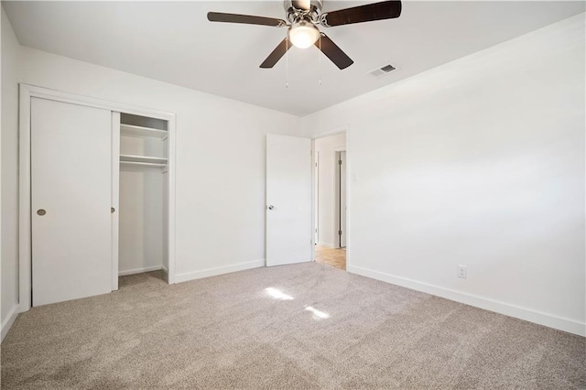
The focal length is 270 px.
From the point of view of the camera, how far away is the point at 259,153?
4.08 m

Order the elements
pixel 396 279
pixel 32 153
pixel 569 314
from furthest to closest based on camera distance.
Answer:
pixel 396 279
pixel 32 153
pixel 569 314

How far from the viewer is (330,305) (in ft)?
8.51

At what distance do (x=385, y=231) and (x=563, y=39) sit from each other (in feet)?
7.51

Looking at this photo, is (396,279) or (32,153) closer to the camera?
(32,153)

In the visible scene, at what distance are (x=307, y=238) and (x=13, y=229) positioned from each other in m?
3.34

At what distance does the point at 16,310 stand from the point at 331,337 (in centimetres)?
268

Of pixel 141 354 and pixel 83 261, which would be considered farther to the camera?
pixel 83 261

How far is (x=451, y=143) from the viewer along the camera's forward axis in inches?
109

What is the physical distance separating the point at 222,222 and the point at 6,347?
219 cm

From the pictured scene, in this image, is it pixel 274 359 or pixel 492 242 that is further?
pixel 492 242

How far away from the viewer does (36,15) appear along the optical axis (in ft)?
6.73

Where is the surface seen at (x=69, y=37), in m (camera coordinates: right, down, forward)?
(-1.93, -1.36, 2.33)

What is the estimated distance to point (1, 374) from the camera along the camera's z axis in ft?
5.14

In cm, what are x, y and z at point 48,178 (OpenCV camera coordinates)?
(-236, -16, 260)

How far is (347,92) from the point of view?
11.5ft

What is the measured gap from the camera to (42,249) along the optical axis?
258cm

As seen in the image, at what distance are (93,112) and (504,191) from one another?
4077mm

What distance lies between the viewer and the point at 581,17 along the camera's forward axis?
6.71 feet

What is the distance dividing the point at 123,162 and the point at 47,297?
1.61m

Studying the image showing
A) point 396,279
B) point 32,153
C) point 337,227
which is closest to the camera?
point 32,153

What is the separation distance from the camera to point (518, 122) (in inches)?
92.3

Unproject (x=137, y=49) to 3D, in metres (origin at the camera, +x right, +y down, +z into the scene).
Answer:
(-1.45, -1.35, 2.52)
